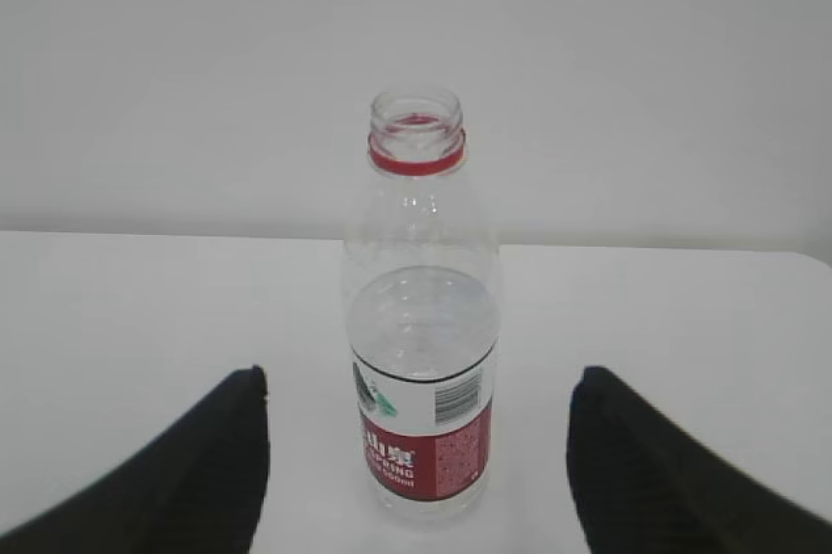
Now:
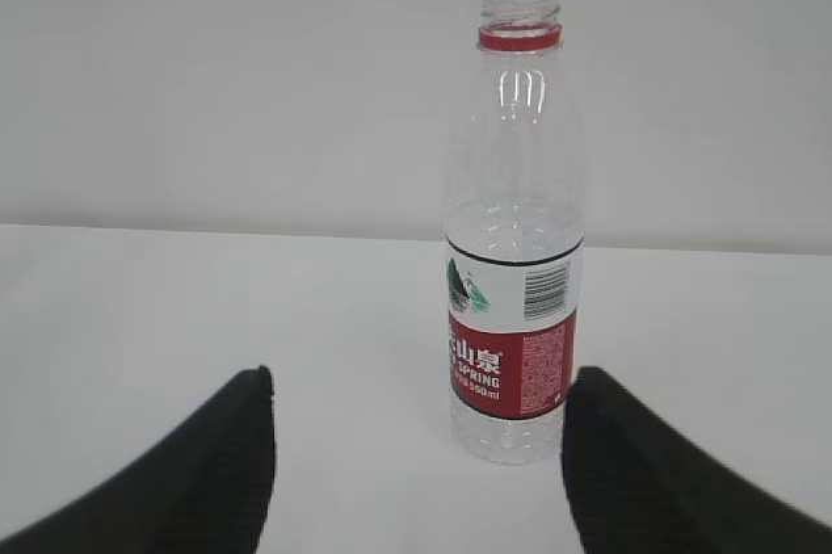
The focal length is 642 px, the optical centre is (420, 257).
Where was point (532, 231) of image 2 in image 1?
[440, 348]
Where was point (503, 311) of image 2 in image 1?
[412, 419]
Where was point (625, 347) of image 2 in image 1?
[546, 374]
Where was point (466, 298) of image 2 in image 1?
[373, 402]
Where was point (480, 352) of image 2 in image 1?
[392, 448]
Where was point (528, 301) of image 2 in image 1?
[438, 410]
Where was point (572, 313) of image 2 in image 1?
[487, 403]
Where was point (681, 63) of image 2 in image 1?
[610, 62]
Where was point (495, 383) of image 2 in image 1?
[409, 474]
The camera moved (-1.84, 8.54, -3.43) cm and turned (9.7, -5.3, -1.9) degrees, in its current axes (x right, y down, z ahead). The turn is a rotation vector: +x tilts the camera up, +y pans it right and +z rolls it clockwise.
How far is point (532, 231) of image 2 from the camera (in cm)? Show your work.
In image 1: (440, 348)
Lens distortion: small
Corrected for the turn = (440, 348) rotated by (-9.7, 5.3, 1.9) degrees = (497, 466)
Disparity in y = 466 - 231 = 235 px
Pixels from centre = 466 - 257 = 209 px
Depth = (focal length · move down - pixels from centre · move ahead) / disparity = (642 · 8.54 - 209 · (-3.43)) / 235 = (5482.68 - (-716.87)) / 235 = 6199.55 / 235 = 26.4 cm
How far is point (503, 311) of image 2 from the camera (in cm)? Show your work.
In image 1: (412, 419)
Lens distortion: small
Corrected for the turn = (412, 419) rotated by (-9.7, 5.3, 1.9) degrees = (465, 542)
Disparity in y = 542 - 311 = 231 px
Pixels from centre = 542 - 257 = 285 px
Depth = (focal length · move down - pixels from centre · move ahead) / disparity = (642 · 8.54 - 285 · (-3.43)) / 231 = (5482.68 - (-977.55)) / 231 = 6460.23 / 231 = 28.0 cm
